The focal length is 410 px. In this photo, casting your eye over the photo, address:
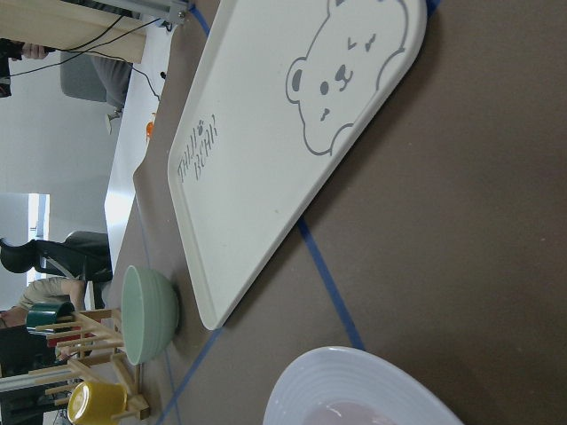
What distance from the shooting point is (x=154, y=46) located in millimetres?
1090

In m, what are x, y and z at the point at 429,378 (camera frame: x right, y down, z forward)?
(0.078, 0.089, 0.219)

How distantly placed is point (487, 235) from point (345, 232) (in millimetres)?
101

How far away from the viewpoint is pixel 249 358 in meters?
0.391

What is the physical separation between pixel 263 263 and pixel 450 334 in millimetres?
175

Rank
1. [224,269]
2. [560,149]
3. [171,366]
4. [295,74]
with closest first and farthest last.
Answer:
[560,149] → [295,74] → [224,269] → [171,366]

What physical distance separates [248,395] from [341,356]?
20.2cm

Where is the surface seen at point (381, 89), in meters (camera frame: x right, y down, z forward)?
(0.057, -0.071, 0.235)

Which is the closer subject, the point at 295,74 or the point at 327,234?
the point at 327,234

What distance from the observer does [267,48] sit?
367 mm

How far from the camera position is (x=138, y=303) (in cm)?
61.9

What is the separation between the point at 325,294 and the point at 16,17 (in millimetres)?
1145

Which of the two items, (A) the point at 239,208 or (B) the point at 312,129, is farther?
(A) the point at 239,208

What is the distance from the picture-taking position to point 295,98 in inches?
12.90

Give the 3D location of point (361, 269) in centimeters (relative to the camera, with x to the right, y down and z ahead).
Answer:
(5.0, 3.7, 26.4)

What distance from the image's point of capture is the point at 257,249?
37.5 centimetres

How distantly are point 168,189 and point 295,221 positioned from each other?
0.355m

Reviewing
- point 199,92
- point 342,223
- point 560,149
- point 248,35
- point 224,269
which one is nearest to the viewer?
point 560,149

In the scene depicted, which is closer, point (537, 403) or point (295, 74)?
point (537, 403)

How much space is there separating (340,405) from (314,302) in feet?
0.267

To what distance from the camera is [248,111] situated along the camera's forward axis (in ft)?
1.299

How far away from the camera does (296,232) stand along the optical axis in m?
0.326

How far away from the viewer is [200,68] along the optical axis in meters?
0.480
